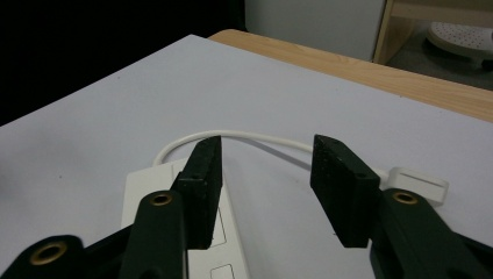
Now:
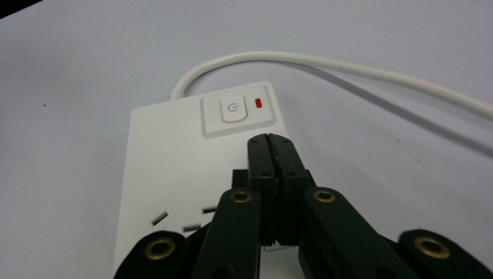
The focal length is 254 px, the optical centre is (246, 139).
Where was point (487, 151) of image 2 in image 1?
hidden
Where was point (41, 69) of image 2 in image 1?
[57, 150]
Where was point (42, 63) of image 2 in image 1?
[58, 146]
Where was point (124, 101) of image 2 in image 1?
[120, 170]
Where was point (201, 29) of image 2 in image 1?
[176, 116]
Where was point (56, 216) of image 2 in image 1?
hidden
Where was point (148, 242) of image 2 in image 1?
on the gripper
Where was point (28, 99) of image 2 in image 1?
[48, 173]
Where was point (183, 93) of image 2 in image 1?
[161, 161]
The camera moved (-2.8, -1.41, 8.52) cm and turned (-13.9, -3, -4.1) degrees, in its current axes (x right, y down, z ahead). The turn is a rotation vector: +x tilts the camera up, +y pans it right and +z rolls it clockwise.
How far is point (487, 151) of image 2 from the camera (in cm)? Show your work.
Same point in image 1: hidden, so can't triangulate
Estimated depth: about 13.2 cm
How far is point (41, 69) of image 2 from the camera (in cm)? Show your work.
Same point in image 1: (57, 150)
Lens distortion: small
With the camera's turn undone = (57, 150) rotated by (13.9, 3, 4.1) degrees = (74, 75)
Disparity in x = 74 - 41 = 33 px
Pixels from centre = 74 - 246 = -172 px
Depth = (focal length * move right - pixels from centre * move ahead) / disparity = (254 * (-2.8) - (-172) * 8.52) / 33 = (-711.2 - (-1465.44)) / 33 = 754.24 / 33 = 22.9 cm
